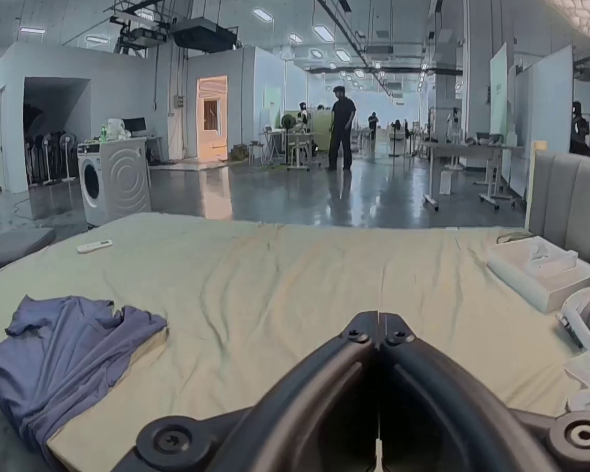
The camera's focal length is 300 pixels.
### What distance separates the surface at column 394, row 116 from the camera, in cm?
610

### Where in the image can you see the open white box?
column 544, row 272

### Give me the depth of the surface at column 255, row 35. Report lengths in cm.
651

